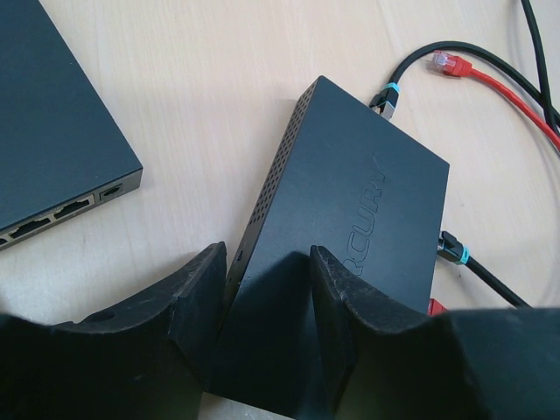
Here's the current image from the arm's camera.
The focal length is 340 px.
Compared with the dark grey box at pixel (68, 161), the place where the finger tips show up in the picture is lower.
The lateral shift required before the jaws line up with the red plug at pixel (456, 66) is 14.2 cm right.
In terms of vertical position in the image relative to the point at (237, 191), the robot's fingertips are further down.
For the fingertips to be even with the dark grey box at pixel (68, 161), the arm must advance 0.8 cm.
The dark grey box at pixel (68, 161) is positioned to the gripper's left.
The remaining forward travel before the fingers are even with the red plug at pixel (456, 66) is 17.5 cm.
